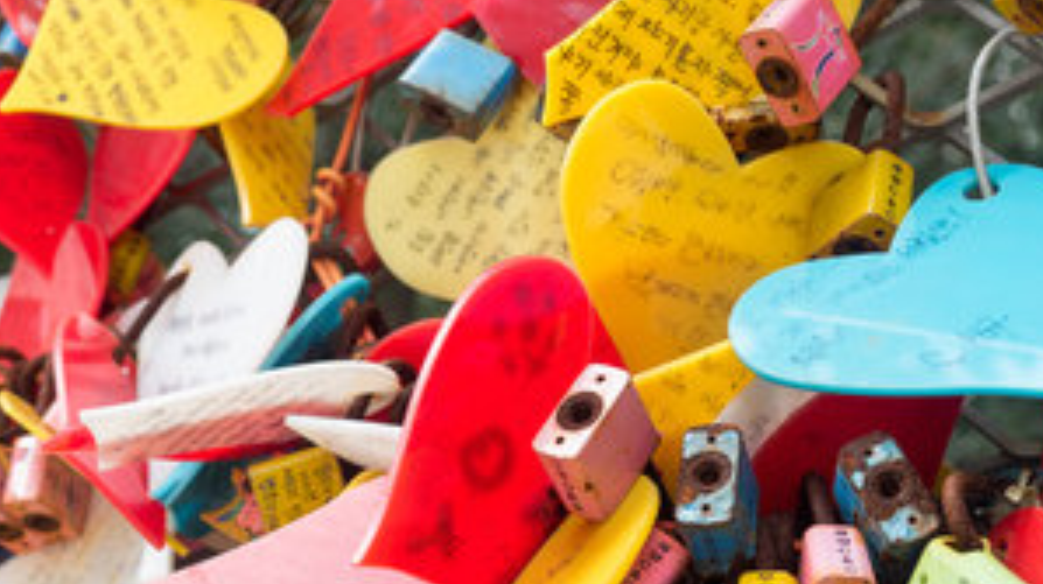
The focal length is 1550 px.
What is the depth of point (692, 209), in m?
0.465
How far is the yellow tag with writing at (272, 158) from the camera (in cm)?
63.4
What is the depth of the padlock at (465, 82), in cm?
55.6
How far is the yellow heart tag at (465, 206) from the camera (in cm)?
56.9
